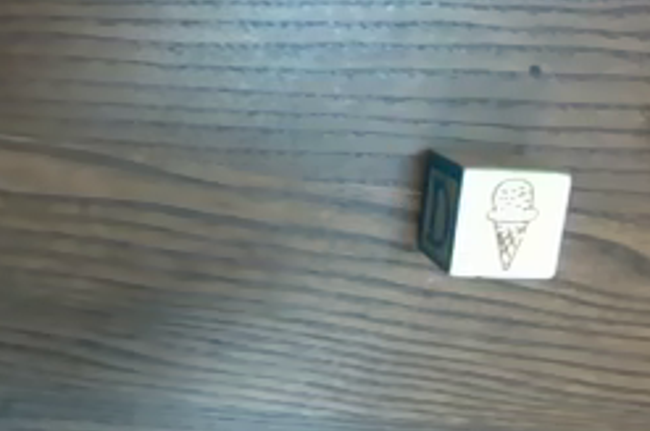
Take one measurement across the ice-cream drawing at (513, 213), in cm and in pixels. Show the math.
Real span ≈ 2.2 cm
Opposite edges: (503, 261), (521, 178)
Span in the image = √((521 − 503)² + (261 − 178)²) = 85 px
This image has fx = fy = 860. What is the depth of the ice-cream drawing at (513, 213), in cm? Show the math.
Distance = focal length × real span ÷ span in the image = 860 × 2.2 ÷ 85 = 22.3 cm
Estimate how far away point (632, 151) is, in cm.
25.7
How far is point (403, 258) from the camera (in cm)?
25.5
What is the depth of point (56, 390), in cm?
24.9
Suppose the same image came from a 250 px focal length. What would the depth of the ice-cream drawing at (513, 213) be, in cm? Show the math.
Distance = focal length × real span ÷ span in the image = 250 × 2.2 ÷ 85 = 6.5 cm
